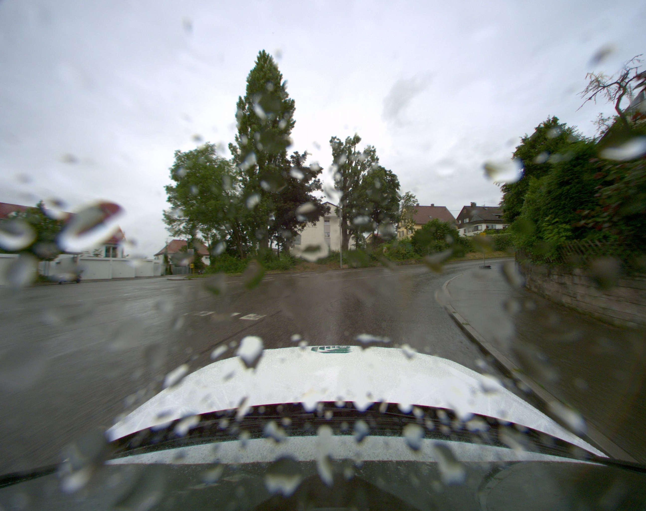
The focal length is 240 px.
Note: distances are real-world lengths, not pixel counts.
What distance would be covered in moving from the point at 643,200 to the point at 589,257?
7.37 feet

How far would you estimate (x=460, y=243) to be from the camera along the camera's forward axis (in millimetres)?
36829

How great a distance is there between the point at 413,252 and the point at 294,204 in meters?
18.4

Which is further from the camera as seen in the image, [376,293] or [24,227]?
[24,227]

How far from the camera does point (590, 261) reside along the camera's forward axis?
5.19 m

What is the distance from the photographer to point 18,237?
2164 centimetres

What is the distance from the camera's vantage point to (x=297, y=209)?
24127 mm

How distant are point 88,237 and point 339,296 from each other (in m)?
46.7

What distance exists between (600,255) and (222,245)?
36.4 m

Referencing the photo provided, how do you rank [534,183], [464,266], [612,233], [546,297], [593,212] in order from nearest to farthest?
[612,233] < [593,212] < [546,297] < [534,183] < [464,266]

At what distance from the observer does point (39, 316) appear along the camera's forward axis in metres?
6.05

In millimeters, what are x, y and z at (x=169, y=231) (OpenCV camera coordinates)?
(-14801, -2047, 22611)

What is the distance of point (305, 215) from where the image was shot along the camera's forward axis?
2498 cm

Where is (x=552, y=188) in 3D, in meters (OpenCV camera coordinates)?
(6.43, -1.85, 6.92)

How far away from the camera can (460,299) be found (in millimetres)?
7385

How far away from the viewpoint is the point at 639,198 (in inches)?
133

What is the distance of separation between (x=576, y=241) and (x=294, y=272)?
1899 centimetres

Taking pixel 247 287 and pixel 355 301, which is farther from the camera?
pixel 247 287

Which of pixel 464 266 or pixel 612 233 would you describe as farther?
pixel 464 266

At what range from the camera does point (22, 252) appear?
70.6 feet

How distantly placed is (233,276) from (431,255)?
26.3 meters

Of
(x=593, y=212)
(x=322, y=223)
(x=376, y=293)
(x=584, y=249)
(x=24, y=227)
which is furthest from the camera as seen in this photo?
(x=322, y=223)

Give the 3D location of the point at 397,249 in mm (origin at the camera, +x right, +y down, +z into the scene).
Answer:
(9369, -610, 32236)
